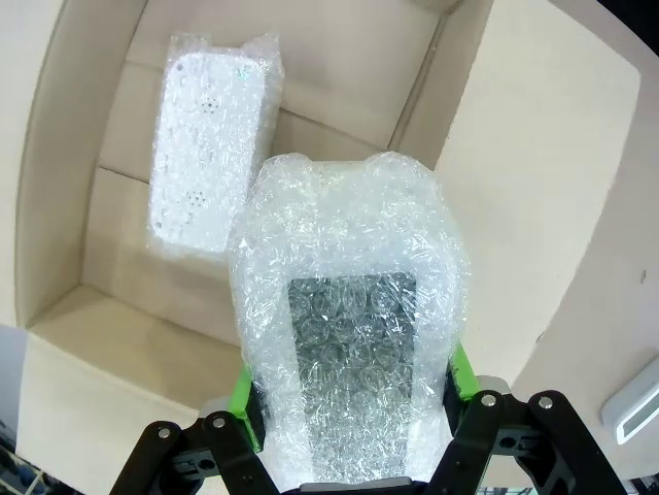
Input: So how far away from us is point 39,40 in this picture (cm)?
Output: 15.9
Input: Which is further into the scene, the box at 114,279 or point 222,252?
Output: box at 114,279
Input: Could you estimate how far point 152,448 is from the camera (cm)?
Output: 8.7
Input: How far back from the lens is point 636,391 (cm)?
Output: 36.0
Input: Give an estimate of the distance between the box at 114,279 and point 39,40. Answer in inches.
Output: 9.1
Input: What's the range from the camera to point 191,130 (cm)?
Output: 22.9
